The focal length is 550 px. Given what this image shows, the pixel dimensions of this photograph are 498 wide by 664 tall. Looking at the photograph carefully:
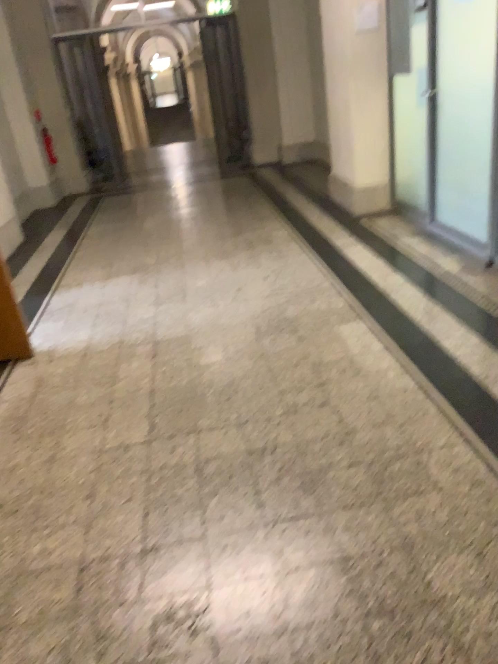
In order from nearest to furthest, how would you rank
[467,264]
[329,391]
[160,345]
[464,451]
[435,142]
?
[464,451]
[329,391]
[160,345]
[467,264]
[435,142]

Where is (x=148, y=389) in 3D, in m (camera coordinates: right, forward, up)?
(-0.51, 2.79, -0.30)

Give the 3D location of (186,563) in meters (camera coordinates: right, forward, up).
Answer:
(-0.20, 1.74, -0.73)

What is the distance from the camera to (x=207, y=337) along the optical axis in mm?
3246

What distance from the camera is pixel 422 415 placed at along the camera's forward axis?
2.30 metres

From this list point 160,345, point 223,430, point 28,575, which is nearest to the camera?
point 28,575

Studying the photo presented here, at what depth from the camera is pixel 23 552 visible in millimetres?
1877

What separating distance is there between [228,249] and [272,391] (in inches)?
94.0

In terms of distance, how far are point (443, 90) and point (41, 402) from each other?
326cm

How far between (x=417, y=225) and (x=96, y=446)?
3397 millimetres

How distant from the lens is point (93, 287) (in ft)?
14.0

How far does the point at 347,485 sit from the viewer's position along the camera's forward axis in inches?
77.7

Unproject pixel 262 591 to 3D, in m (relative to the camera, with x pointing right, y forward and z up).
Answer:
(0.03, 1.61, -0.76)

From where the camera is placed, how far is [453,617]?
1.47 meters

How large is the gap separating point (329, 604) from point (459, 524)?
51cm

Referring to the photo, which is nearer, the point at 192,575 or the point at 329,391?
the point at 192,575

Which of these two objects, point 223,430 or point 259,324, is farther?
point 259,324

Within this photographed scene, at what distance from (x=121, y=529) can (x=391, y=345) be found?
1.64 meters

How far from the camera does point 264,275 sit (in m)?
4.09

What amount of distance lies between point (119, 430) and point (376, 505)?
1.19m

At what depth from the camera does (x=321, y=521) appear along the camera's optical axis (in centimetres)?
183

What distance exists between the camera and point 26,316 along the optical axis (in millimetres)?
3941
